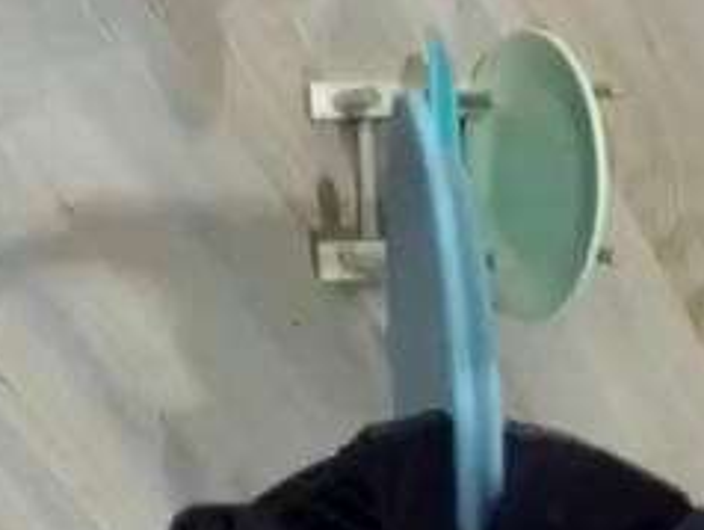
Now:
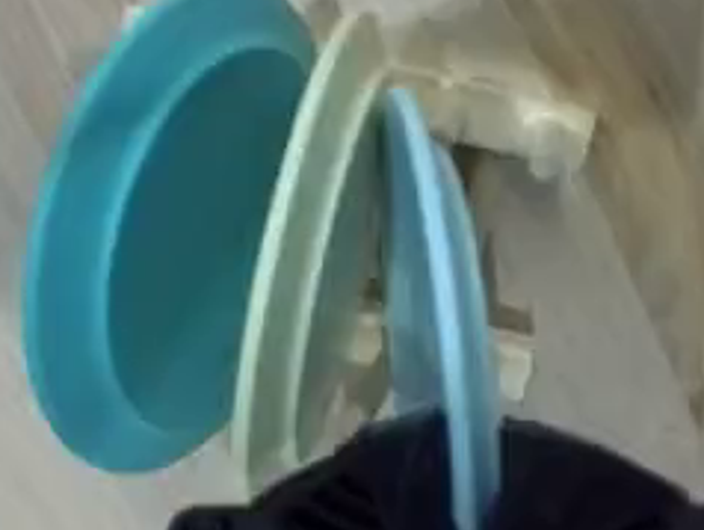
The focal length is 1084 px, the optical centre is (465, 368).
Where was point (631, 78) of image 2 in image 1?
[596, 56]
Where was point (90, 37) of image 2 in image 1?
[270, 63]
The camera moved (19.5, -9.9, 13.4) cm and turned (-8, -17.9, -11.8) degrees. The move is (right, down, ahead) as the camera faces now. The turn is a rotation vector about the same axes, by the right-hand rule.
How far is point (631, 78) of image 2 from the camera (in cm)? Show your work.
Match in image 1: (596, 56)
Lens distortion: small
With the camera's turn undone = (596, 56) rotated by (8, 17.9, 11.8) degrees = (1074, -82)
Parallax in x = 1074 - 631 = 443 px
Pixels from centre = 1074 - 465 = 609 px
Depth = (focal length × move right - pixels from centre × move ahead) / parallax = (1084 × 19.5 - 609 × 13.4) / 443 = (21138 - 8160.6) / 443 = 12977.4 / 443 = 29.3 cm
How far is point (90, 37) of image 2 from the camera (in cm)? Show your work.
Match in image 1: (270, 63)
Lens distortion: small
With the camera's turn undone = (270, 63) rotated by (8, 17.9, 11.8) degrees = (695, -109)
Parallax in x = 695 - 90 = 605 px
Pixels from centre = 695 - 465 = 230 px
Depth = (focal length × move right - pixels from centre × move ahead) / parallax = (1084 × 19.5 - 230 × 13.4) / 605 = (21138 - 3082) / 605 = 18056 / 605 = 29.8 cm
